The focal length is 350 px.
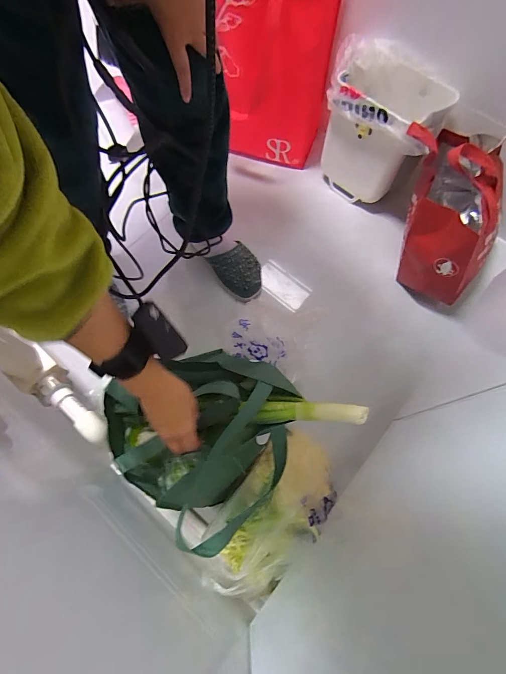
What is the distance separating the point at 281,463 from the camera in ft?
1.734

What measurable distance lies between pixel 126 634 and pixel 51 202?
57.5cm

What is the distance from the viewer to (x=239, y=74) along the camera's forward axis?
76.8cm

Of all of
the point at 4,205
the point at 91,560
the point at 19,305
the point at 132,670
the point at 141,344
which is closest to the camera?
the point at 4,205

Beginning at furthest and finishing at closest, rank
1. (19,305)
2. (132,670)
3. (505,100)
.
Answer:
(505,100) → (132,670) → (19,305)

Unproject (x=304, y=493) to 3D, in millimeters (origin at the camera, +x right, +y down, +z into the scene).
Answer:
(84, 255, 568)

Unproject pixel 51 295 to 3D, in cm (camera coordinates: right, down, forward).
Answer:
(-17.6, -3.7, 30.6)

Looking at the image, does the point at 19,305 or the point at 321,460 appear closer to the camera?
the point at 19,305

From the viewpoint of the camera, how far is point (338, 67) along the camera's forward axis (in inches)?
29.65

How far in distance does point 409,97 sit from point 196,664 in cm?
116.2

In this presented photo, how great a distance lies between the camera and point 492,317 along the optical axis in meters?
0.834

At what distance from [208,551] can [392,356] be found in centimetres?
68.6

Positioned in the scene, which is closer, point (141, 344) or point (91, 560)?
point (141, 344)

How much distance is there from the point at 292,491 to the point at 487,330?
62.5 cm

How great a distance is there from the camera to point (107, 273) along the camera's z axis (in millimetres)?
328

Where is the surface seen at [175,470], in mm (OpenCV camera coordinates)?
(-120, 209, 545)

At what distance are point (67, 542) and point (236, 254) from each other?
2.129ft

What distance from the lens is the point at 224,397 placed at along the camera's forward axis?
0.579m

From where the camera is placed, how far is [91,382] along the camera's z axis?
2.601 feet

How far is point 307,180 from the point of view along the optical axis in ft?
3.336

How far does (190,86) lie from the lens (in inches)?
19.39

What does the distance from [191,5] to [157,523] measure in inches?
31.74

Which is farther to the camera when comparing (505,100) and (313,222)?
(313,222)
